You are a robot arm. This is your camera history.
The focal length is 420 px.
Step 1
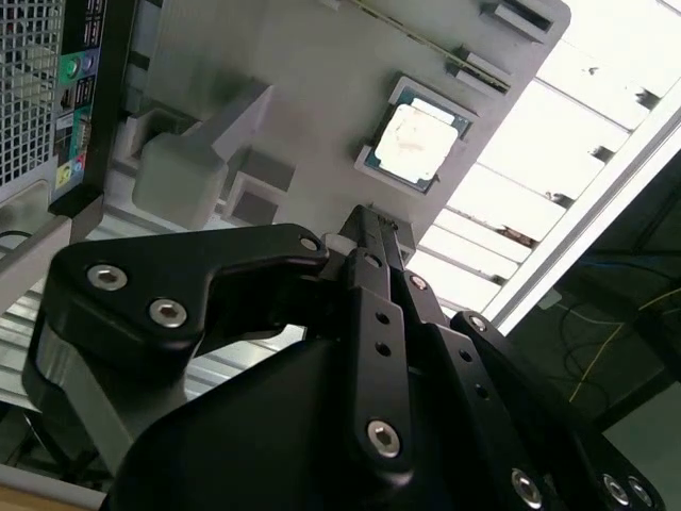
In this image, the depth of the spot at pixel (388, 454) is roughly 62 millimetres.
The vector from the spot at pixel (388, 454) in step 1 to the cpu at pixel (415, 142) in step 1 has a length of 231 millimetres.
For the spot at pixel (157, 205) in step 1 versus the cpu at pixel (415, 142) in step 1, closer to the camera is the spot at pixel (157, 205) in step 1.
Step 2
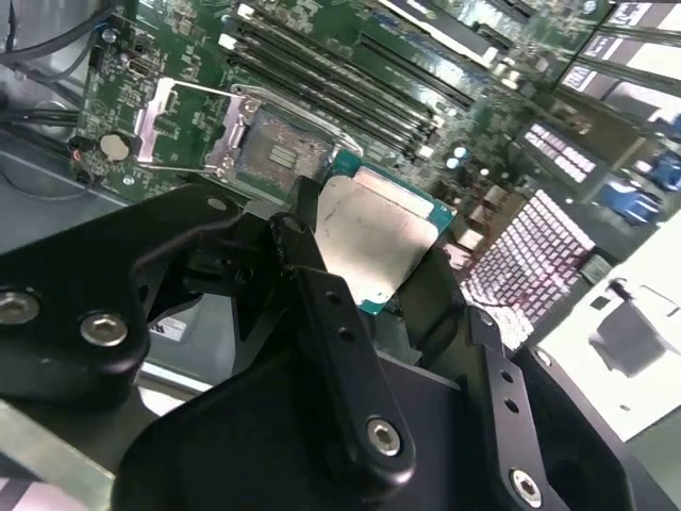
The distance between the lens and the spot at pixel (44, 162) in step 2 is 321 millimetres.
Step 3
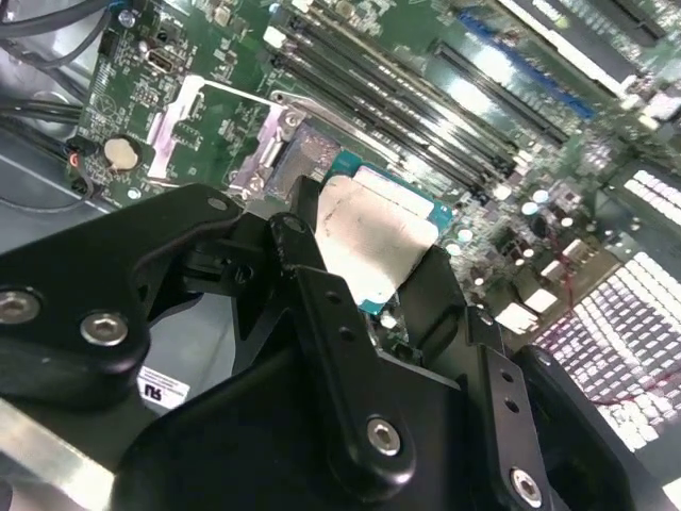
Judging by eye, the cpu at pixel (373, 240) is 149 millimetres from the camera.
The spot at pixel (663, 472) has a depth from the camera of 163 millimetres.
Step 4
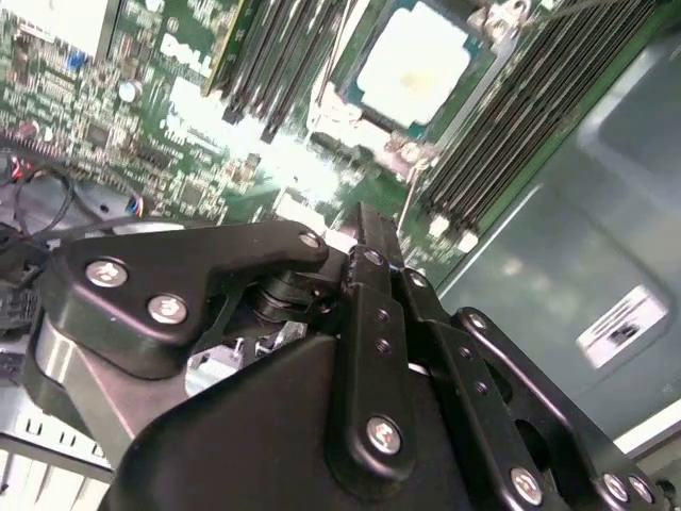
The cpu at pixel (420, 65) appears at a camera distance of 202 millimetres.
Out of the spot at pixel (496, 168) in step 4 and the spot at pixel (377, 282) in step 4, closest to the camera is the spot at pixel (377, 282) in step 4.
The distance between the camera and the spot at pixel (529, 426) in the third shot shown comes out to 83 millimetres.
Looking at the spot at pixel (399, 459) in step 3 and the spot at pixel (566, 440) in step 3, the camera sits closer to the spot at pixel (399, 459) in step 3.
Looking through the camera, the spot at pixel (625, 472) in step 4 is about 89 millimetres away.
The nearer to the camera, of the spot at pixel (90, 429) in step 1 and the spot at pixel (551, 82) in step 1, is the spot at pixel (90, 429) in step 1.
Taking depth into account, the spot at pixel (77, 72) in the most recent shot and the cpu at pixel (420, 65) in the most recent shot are 175 millimetres apart.
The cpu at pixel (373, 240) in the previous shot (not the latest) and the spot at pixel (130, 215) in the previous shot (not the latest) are 82 millimetres apart.
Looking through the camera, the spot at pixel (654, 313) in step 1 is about 1346 millimetres away.
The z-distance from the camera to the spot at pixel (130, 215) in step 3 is 88 millimetres.
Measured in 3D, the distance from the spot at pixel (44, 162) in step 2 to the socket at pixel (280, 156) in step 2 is 184 millimetres.
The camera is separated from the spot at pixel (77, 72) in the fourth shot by 217 millimetres.
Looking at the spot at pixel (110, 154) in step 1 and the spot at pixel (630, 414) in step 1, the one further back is the spot at pixel (630, 414) in step 1.
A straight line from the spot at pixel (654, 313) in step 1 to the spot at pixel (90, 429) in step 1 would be 1667 millimetres long.
